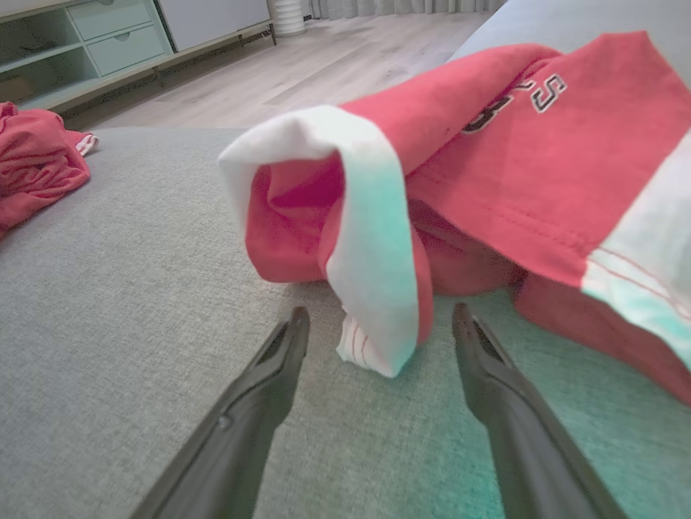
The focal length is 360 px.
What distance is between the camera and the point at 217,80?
7.111 ft

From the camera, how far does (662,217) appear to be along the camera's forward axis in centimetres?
10.4

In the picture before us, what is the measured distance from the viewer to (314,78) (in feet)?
6.391

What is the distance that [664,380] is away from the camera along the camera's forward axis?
100 mm

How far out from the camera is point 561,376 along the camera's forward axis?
0.112m

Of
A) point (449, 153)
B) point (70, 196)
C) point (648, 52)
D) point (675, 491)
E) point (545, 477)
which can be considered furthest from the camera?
point (70, 196)

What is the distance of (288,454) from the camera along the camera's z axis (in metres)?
0.109

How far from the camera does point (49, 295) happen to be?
195 millimetres

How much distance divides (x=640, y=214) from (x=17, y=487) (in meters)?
0.229

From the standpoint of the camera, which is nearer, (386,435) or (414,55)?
(386,435)

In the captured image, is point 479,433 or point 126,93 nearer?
point 479,433

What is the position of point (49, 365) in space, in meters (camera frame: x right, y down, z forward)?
(-0.129, 0.046, 0.158)

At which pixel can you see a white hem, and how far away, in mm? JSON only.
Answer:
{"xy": [375, 238], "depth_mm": 91}

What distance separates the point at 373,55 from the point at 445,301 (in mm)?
2358

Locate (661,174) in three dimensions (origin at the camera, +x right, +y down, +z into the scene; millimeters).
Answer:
(114, -31, 119)

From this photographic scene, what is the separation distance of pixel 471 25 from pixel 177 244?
297.6 cm

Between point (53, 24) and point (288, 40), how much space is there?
159.1cm

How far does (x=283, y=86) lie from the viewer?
1.912m
